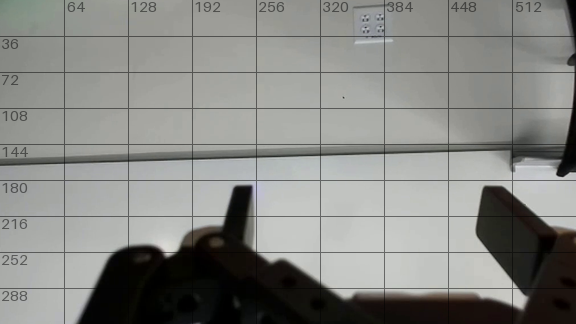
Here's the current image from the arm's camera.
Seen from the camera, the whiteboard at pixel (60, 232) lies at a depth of 1.35 metres.
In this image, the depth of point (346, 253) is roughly 1.20 metres.
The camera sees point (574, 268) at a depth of 0.10 metres.
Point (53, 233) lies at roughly 1.35 metres from the camera.
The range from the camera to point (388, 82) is 1.25 metres.
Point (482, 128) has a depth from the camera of 1.21 metres.
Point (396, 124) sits 1.24 metres from the camera.
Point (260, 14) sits 1.32 metres from the camera.
